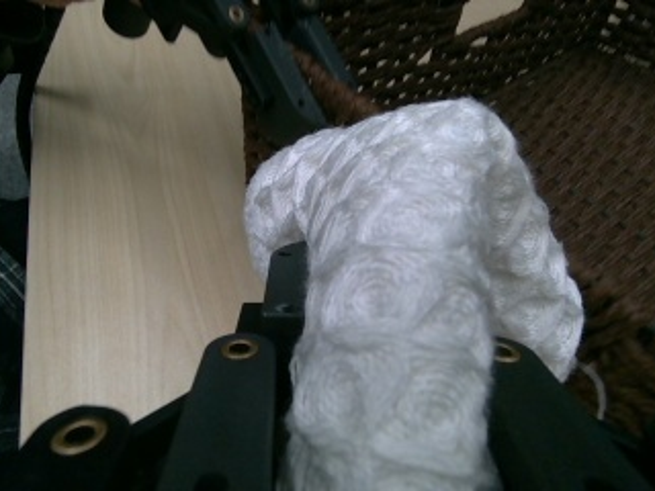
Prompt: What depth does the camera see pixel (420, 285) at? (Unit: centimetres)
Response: About 6.6 centimetres.

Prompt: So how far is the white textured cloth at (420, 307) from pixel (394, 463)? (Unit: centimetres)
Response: About 2.1 centimetres.

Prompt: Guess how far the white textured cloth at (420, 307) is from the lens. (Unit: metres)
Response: About 0.065 metres.

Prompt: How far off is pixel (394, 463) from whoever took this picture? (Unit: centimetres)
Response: About 5.7 centimetres.

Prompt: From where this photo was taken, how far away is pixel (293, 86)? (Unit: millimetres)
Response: About 150 millimetres.

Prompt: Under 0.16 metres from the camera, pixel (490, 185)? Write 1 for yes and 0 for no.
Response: 1

